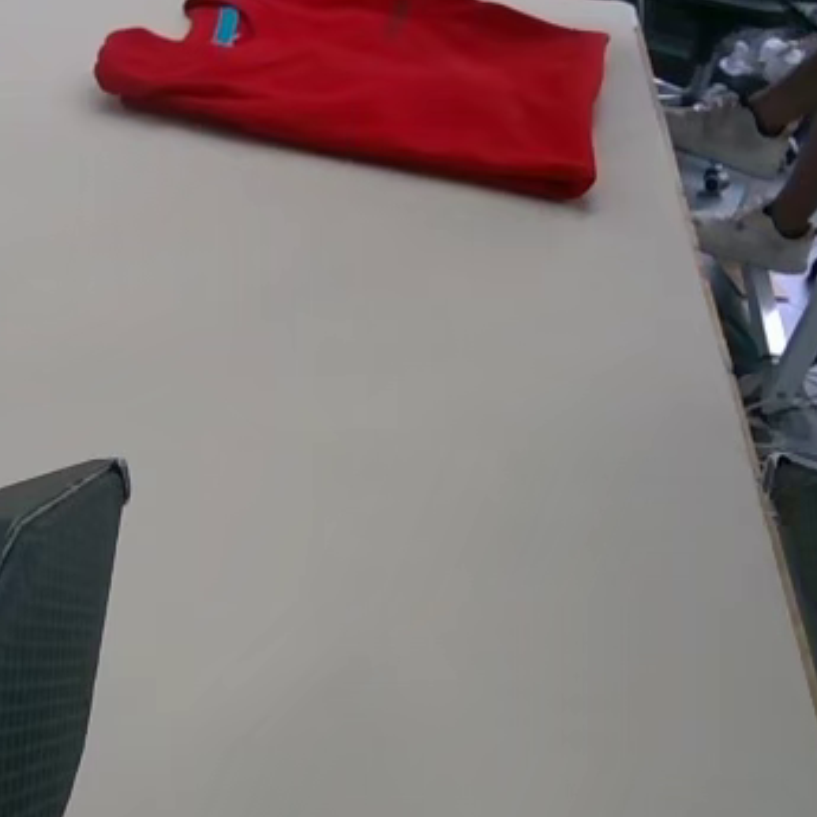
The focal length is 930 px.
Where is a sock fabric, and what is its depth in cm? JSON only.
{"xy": [342, 55], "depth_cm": 46.2}
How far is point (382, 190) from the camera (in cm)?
37.8
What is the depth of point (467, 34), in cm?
50.6
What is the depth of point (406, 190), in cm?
38.0
